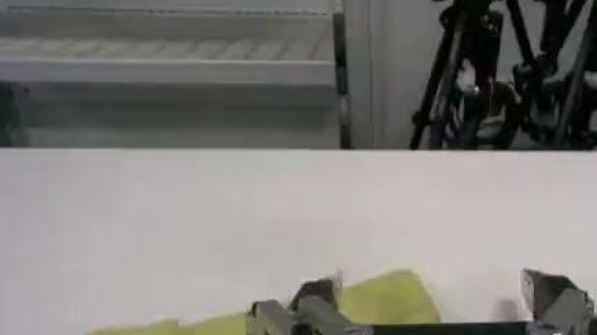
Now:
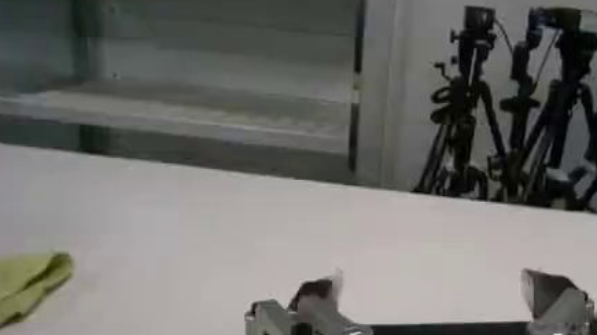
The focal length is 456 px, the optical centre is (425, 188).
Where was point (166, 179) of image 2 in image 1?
[34, 180]
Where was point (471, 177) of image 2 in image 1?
[496, 96]
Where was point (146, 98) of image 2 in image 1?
[41, 32]
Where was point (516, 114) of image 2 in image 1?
[551, 4]
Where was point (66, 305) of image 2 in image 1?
out of view
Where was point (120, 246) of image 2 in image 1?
out of view
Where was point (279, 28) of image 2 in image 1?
out of view
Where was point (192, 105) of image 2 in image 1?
[109, 36]
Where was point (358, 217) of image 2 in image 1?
[402, 218]
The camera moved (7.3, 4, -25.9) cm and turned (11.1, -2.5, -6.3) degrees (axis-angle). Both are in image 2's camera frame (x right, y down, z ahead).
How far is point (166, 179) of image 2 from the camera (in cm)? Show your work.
In image 1: (34, 180)
Lens distortion: too large to triangulate
Estimated depth ≈ 58.9 cm
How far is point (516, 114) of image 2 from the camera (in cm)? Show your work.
In image 1: (551, 4)
Lens distortion: small
With the camera's turn undone = (551, 4) rotated by (-11.1, 2.5, 6.3) degrees = (579, 114)
Shift in x = 579 - 516 = 63 px
Pixels from centre = 579 - 425 = 154 px
Depth = (focal length * move right - pixels from centre * move ahead) / shift = (456 * 7.3 - 154 * (-25.9)) / 63 = (3328.8 - (-3988.6)) / 63 = 7317.4 / 63 = 116.1 cm
